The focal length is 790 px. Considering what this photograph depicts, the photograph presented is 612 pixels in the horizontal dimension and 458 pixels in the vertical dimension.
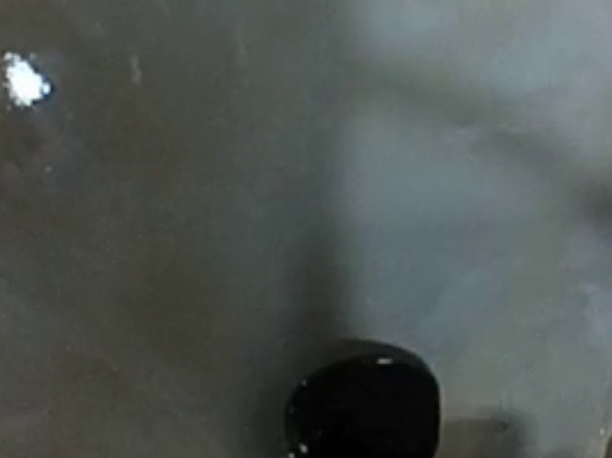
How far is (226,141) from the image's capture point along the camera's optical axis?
83 millimetres

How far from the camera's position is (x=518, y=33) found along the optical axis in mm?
77

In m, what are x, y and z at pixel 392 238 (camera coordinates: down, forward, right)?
(0.001, 0.087, 0.010)

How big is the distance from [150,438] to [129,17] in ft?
0.178

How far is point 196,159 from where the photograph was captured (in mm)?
84

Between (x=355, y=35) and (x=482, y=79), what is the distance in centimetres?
1.4

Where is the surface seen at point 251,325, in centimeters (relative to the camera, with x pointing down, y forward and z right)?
(1.1, 9.2, -0.6)

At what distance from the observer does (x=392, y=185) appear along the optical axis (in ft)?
0.277

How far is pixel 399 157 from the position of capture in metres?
0.083

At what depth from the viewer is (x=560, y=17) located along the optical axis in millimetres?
76

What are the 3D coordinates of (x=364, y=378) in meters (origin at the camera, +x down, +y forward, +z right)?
(0.018, 0.093, 0.007)

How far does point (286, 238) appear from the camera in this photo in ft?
0.288

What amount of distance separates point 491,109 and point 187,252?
0.037 m

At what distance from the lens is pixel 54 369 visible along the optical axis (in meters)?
0.097

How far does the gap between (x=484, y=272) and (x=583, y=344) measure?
0.056ft

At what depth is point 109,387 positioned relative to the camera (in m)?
0.097

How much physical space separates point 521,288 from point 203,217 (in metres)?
0.037

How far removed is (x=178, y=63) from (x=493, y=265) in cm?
4.2
